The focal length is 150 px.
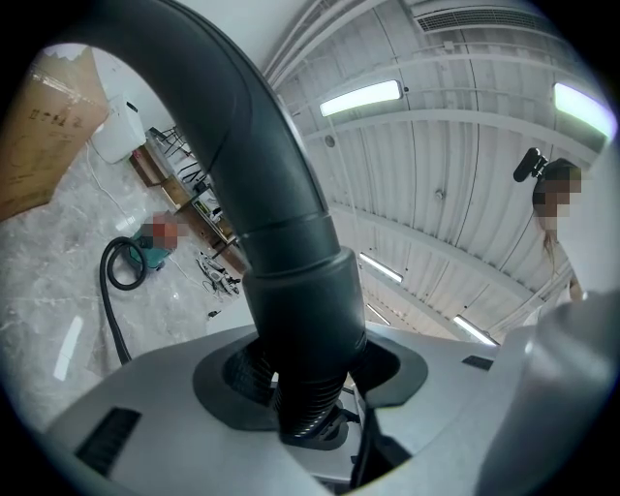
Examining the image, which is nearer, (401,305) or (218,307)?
(218,307)

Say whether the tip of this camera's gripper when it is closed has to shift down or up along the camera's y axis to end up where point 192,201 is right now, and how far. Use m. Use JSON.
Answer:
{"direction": "up", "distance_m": 0.788}

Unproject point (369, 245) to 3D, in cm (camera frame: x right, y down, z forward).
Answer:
(151.0, -11.3, 349.7)

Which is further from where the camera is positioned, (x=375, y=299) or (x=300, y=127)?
(x=375, y=299)

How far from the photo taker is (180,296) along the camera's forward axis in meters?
1.034

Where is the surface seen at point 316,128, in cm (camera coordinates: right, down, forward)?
(14.1, -231.8, 231.7)

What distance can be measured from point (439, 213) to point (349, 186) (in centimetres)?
151.5

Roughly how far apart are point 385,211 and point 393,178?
68.9 centimetres

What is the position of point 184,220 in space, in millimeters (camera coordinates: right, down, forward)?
(-2133, -513, 2055)

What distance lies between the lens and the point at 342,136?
6.579 feet

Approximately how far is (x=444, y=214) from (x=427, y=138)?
97.7 centimetres

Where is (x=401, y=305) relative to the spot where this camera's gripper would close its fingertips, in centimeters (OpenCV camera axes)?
(275.0, 160.3, 369.0)

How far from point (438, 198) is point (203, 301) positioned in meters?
2.978

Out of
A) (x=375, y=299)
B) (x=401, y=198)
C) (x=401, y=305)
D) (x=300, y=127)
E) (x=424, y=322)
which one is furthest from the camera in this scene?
(x=375, y=299)

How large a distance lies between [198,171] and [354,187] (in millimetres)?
3207

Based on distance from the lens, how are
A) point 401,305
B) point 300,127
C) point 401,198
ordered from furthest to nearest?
1. point 401,305
2. point 300,127
3. point 401,198

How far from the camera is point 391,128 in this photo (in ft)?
4.395

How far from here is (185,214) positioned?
2.026 metres

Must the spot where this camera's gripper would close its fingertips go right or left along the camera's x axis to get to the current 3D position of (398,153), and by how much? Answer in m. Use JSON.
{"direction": "right", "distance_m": 1.145}

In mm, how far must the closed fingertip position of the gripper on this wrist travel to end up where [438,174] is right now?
2107

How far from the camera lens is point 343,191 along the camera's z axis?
9.981 feet

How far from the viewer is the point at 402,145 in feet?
4.588

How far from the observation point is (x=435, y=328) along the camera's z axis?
2.876m

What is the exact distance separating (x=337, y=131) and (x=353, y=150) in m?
0.411

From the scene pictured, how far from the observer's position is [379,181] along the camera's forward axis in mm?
2094

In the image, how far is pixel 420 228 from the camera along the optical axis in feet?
6.438

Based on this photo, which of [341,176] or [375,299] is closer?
[341,176]
